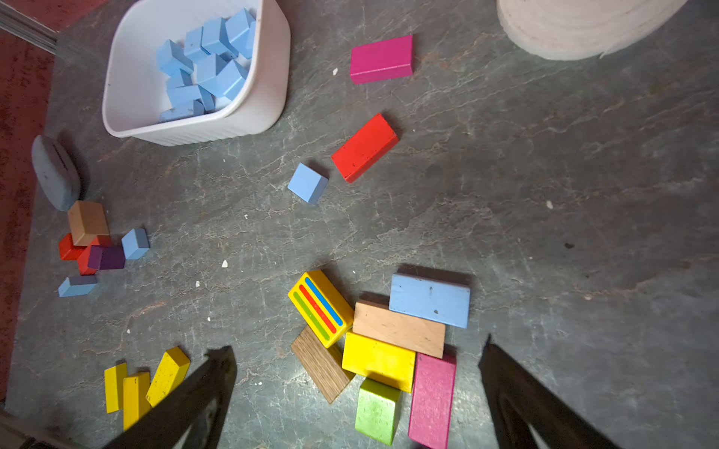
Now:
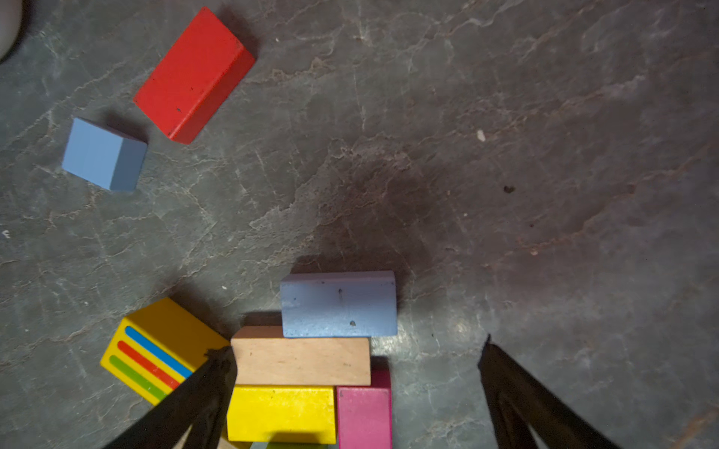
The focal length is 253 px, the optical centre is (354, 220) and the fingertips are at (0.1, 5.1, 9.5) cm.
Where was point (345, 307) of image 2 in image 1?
[432, 300]
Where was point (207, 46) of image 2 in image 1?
[376, 133]
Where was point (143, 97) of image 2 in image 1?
[336, 156]
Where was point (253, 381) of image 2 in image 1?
[364, 333]
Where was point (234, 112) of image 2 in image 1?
[380, 168]
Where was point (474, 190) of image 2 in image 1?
[540, 241]
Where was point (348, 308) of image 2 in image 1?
[434, 301]
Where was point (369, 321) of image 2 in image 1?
[447, 313]
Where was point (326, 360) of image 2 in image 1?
[414, 332]
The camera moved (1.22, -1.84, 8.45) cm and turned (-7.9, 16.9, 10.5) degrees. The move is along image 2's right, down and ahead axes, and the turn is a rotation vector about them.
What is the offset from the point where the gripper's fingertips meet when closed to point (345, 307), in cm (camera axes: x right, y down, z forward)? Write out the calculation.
Same point in image 1: (432, 300)
Lens distortion: small
Corrected for the turn = (432, 300) rotated by (7.9, -16.9, -10.5) degrees = (363, 252)
Shift in y = 252 - 307 = -55 px
Pixels from centre = 252 - 220 = 32 px
Depth = (focal length × move down - pixels from centre × move ahead) / shift = (253 × (-1.84) - 32 × 8.45) / (-55) = (-465.52 - 270.4) / (-55) = -735.92 / (-55) = 13.4 cm
Right of the camera ≈ -0.5 cm
Down from the camera ≈ 4.3 cm
From the fingertips = (right, down, depth) - fingertips = (-0.5, 4.3, 13.4) - (0.1, 5.1, 9.5) = (-0.6, -0.8, 3.9) cm
Would closing now pinch that exact spot? no
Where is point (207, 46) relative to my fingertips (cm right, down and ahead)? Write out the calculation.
Same point in image 1: (376, 133)
Lens distortion: small
Corrected for the turn = (376, 133) rotated by (7.9, -16.9, -10.5) degrees = (278, 93)
Shift in x = 278 - 207 = 71 px
Pixels from centre = 278 - 354 = -76 px
Depth = (focal length × move right - pixels from centre × move ahead) / shift = (253 × 1.22 - (-76) × 8.45) / 71 = (308.66 - (-642.2)) / 71 = 950.86 / 71 = 13.4 cm
Right of the camera ≈ -7.8 cm
Down from the camera ≈ -8.6 cm
From the fingertips = (right, down, depth) - fingertips = (-7.8, -8.6, 13.4) - (0.1, 5.1, 9.5) = (-7.9, -13.7, 3.9) cm
Would closing now pinch that exact spot? no
